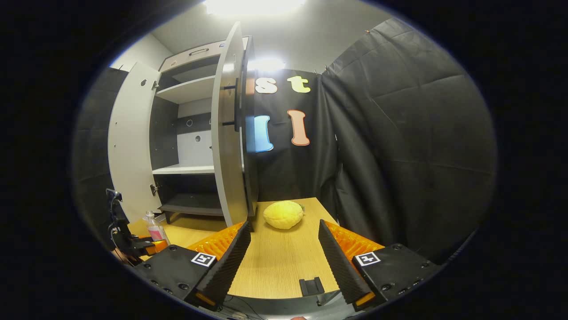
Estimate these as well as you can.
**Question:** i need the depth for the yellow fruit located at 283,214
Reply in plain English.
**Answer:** Its depth is about 24.0 inches.

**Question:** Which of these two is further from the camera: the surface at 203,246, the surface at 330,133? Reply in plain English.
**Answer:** The surface at 330,133 is further.

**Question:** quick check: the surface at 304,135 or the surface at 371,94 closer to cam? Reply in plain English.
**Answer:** It looks like the surface at 371,94 is nearer.

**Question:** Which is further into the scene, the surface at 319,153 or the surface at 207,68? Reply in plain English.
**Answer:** Looks like the surface at 319,153.

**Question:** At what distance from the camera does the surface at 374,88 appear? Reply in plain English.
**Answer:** The surface at 374,88 sits about 22.9 inches away.

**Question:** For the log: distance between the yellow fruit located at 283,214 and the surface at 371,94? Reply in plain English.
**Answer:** About 34.9 inches.

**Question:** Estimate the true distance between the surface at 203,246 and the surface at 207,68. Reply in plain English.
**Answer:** 37.0 inches or so.

